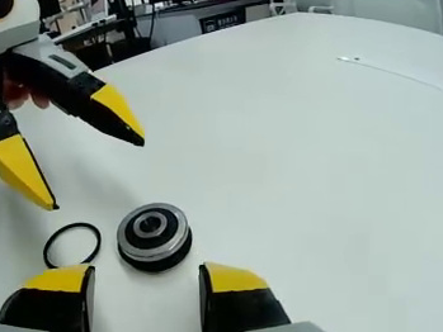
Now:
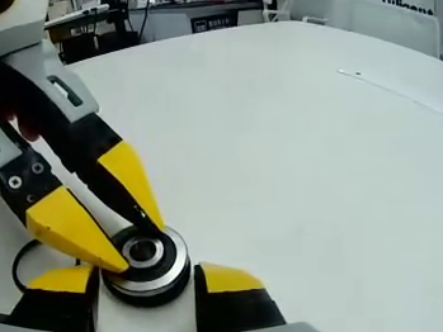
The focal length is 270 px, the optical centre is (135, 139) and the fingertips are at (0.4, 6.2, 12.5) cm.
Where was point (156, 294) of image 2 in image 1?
[160, 259]
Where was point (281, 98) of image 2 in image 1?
[281, 90]
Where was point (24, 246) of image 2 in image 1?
[52, 235]
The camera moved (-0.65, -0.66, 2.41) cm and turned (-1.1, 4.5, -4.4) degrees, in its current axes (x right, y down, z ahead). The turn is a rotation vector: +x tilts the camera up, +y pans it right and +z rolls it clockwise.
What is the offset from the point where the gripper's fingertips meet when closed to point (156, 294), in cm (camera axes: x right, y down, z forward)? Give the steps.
In image 1: (160, 259)
Lens distortion: too large to triangulate
Estimated depth ≈ 10.6 cm
Right of the camera ≈ 0.9 cm
Down from the camera ≈ 6.9 cm
Offset = (right, down, depth) - fingertips = (0.9, 6.9, 10.6) - (0.4, 6.2, 12.5) = (0.5, 0.7, -1.9) cm
Would closing now pinch that exact spot? yes
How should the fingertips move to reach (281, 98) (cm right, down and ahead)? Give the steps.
In image 1: (281, 90)
Lens distortion: too large to triangulate
Estimated depth ≈ 28.2 cm
Right of the camera ≈ 17.1 cm
Down from the camera ≈ -4.9 cm
Offset = (right, down, depth) - fingertips = (17.1, -4.9, 28.2) - (0.4, 6.2, 12.5) = (16.7, -11.1, 15.7) cm
Would closing now pinch that exact spot? no
